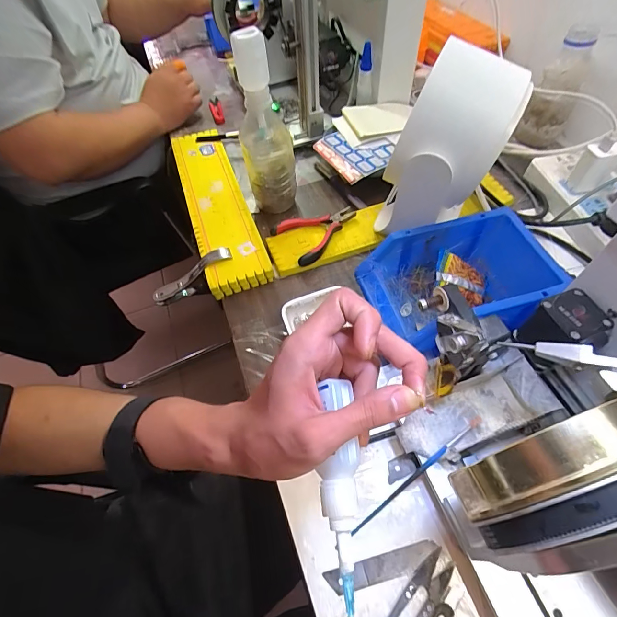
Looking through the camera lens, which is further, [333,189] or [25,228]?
[25,228]

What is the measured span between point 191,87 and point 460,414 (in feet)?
2.423

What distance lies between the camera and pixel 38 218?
0.678m

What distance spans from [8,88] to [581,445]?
2.249 ft

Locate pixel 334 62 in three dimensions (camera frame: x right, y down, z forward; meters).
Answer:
(0.044, -0.417, 0.611)

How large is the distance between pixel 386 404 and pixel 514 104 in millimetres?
297

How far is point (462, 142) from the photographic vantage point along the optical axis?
0.331 metres

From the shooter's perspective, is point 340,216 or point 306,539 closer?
point 306,539

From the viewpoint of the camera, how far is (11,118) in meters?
0.468

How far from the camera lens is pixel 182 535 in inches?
15.41

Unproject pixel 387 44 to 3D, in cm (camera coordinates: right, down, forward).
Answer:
(11.2, -37.4, 51.1)

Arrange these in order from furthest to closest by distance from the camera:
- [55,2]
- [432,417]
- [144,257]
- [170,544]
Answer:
[144,257]
[55,2]
[170,544]
[432,417]

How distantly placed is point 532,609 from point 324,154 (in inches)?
22.07

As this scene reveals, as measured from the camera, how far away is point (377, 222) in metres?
0.485

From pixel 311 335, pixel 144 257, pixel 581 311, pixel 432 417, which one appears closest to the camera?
pixel 311 335

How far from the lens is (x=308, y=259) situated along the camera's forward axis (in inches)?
17.80

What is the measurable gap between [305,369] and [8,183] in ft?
2.492

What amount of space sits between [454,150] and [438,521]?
1.090ft

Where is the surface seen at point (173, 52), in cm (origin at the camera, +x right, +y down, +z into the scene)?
(-38.0, -72.0, 101.4)

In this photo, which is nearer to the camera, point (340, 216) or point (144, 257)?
point (340, 216)

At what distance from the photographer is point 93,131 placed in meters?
0.522

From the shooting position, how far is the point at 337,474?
202 mm

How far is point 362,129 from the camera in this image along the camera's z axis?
2.083 ft
